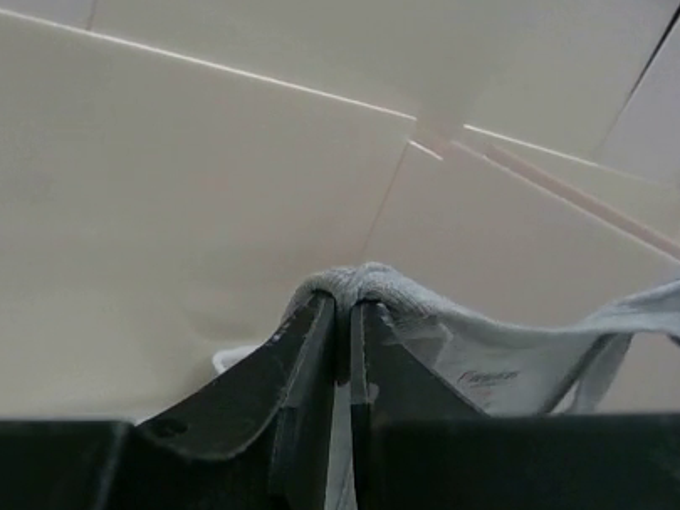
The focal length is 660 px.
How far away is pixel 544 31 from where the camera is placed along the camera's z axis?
120.4 cm

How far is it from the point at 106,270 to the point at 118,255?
0.083 feet

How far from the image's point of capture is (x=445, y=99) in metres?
1.124

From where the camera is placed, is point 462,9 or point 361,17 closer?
point 361,17

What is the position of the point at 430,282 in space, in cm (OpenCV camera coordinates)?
(14.4, 4.3, 102.9)

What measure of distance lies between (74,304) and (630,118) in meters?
1.304

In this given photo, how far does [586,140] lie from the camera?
4.875 ft

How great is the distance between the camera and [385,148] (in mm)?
1063

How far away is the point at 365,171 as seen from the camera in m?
1.063

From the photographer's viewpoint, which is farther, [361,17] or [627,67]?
[627,67]

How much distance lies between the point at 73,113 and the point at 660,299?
648 mm

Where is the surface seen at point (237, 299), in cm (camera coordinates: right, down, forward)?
(-16.0, 7.0, 104.2)

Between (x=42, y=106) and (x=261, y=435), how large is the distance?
735mm

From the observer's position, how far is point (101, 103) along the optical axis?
748mm

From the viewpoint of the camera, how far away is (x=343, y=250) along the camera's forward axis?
3.721ft

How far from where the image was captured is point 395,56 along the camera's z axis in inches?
39.49

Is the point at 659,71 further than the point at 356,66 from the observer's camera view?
Yes

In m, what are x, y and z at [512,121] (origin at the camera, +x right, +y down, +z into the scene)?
(0.345, -0.265, 1.280)

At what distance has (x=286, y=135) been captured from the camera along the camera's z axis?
931mm

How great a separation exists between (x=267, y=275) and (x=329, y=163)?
206 millimetres

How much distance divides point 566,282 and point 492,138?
441mm

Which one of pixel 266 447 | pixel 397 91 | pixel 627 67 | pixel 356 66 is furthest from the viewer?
pixel 627 67

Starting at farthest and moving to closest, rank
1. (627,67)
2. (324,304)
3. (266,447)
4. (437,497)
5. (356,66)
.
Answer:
(627,67) > (356,66) > (324,304) > (266,447) > (437,497)
